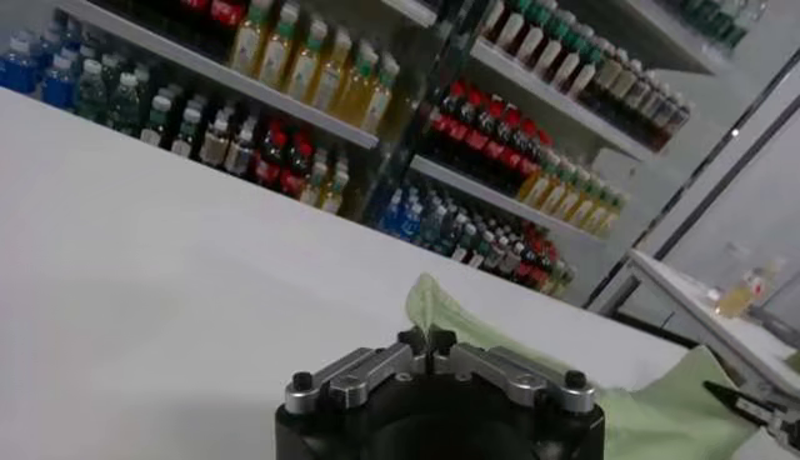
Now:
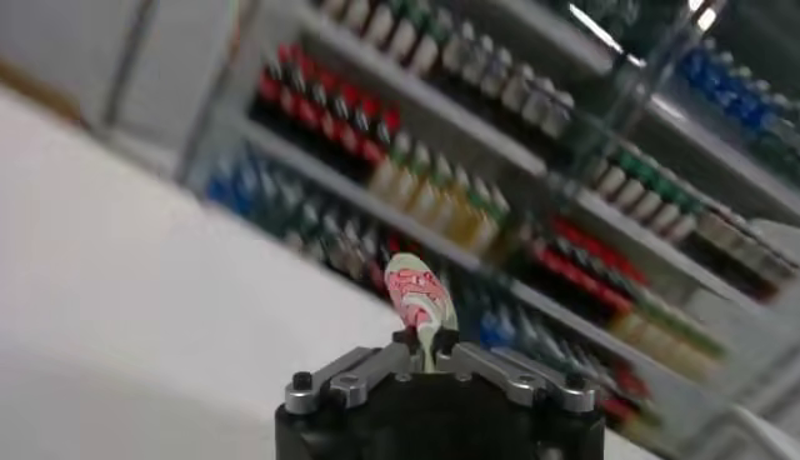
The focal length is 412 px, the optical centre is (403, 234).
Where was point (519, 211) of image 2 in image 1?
[412, 75]
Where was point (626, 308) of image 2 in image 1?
[534, 172]
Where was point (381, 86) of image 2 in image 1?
out of view
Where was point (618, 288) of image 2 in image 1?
[524, 152]
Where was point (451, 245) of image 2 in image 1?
[342, 123]
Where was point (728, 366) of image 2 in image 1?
[625, 216]
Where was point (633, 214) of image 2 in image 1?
[534, 66]
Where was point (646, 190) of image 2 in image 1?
[547, 39]
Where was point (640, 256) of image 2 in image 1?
[546, 121]
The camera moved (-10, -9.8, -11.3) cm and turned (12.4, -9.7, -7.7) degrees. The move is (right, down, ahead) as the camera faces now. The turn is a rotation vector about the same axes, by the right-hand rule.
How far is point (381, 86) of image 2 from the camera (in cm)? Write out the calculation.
In image 1: out of view, so can't triangulate
Depth by eye ≈ 143.0 cm
